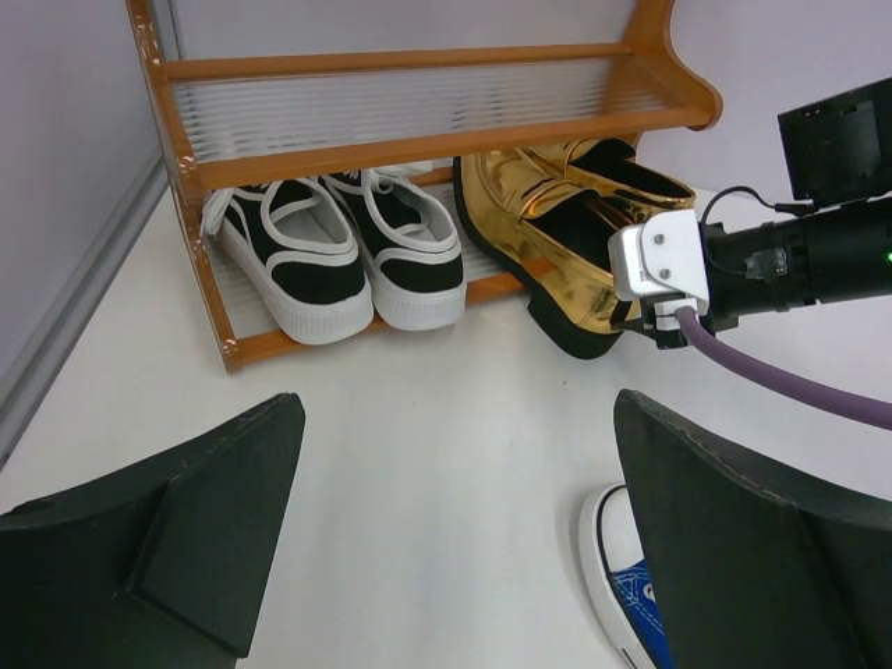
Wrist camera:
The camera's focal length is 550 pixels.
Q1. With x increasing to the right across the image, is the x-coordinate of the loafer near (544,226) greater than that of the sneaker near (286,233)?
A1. yes

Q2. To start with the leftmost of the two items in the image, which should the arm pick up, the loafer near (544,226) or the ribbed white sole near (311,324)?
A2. the ribbed white sole

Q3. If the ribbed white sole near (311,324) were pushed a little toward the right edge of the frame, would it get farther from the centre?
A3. no

